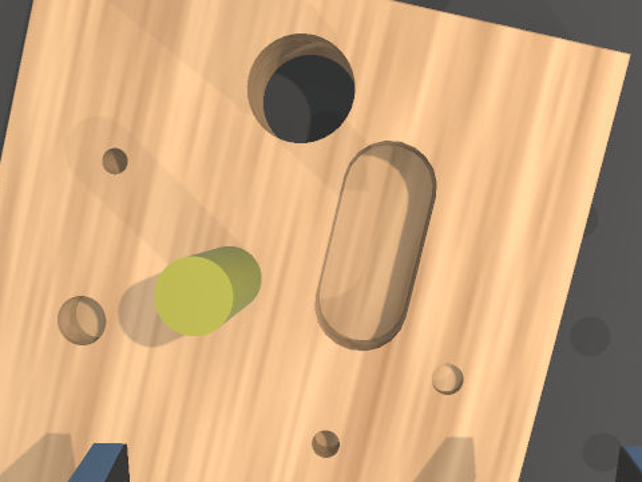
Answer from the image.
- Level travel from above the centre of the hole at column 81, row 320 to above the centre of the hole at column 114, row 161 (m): 0.047
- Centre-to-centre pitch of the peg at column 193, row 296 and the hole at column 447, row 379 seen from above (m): 0.068
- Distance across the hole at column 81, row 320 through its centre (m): 0.015
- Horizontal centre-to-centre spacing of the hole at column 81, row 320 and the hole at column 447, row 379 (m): 0.107
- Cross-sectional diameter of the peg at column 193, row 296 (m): 0.019
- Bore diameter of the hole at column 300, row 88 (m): 0.031
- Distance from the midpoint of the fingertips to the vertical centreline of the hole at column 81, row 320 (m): 0.087
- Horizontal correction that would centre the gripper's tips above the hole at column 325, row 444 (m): 0.022
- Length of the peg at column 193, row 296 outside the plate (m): 0.039
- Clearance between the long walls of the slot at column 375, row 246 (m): 0.026
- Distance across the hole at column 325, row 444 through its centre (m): 0.008
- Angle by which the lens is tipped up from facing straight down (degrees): 6
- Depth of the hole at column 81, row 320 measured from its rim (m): 0.013
